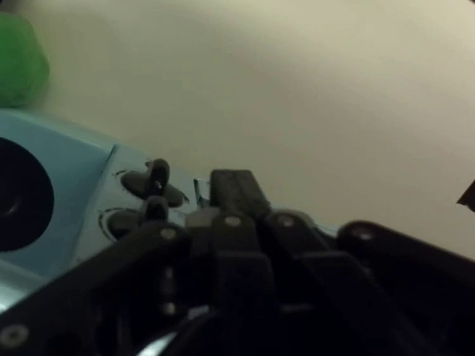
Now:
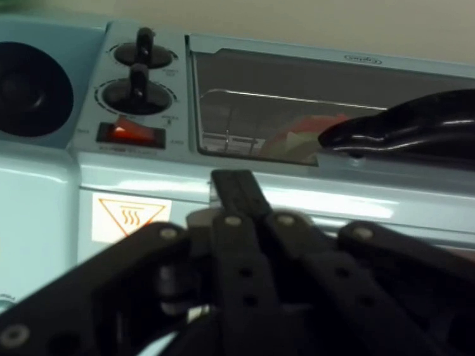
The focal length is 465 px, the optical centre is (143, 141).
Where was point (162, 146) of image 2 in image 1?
hidden
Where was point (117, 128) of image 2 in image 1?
hidden
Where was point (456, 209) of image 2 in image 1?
out of view
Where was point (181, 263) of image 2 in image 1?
on the gripper
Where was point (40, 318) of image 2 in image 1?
on the gripper
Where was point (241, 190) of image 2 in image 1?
on the gripper
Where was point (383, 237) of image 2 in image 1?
on the gripper
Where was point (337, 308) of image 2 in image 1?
on the gripper
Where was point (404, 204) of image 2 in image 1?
out of view
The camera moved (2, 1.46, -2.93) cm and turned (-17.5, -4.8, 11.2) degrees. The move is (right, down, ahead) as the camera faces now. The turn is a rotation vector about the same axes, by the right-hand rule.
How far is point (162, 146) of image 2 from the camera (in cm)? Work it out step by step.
In image 1: hidden, so can't triangulate
Depth by eye ≈ 20.8 cm
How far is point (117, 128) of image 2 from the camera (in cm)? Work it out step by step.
In image 1: hidden, so can't triangulate
Depth by eye ≈ 21.2 cm
